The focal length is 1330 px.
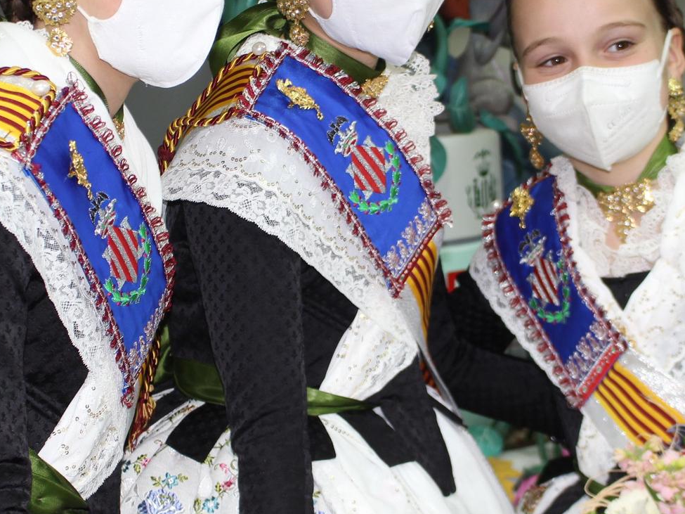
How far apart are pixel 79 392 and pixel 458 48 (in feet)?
5.66

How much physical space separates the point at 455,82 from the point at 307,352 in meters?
1.25

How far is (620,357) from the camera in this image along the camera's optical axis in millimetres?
1650

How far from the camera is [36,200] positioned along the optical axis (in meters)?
1.17

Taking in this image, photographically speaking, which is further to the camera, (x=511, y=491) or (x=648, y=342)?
(x=511, y=491)

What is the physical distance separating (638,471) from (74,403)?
1.89 feet

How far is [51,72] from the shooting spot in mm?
1253

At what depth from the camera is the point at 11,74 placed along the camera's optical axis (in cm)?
123

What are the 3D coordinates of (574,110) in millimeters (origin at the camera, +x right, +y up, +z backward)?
(284, 180, -1616)

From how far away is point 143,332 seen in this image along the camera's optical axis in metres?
1.32

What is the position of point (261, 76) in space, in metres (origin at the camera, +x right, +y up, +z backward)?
(-0.09, 0.20, -1.47)

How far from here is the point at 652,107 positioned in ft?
5.34

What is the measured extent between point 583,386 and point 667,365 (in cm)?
11

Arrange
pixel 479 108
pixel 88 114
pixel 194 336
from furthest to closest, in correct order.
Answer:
pixel 479 108 > pixel 194 336 > pixel 88 114

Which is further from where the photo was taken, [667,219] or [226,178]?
[667,219]

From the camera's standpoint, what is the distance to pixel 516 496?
1867 mm

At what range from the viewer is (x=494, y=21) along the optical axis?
2.63 m

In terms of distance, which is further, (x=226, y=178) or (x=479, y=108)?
(x=479, y=108)

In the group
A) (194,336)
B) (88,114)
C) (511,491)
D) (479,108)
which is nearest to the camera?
(88,114)

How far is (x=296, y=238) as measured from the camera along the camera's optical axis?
1389 millimetres

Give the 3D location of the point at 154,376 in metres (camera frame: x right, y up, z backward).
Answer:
(-0.22, -0.14, -1.52)

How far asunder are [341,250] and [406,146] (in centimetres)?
17

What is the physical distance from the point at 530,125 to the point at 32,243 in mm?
810
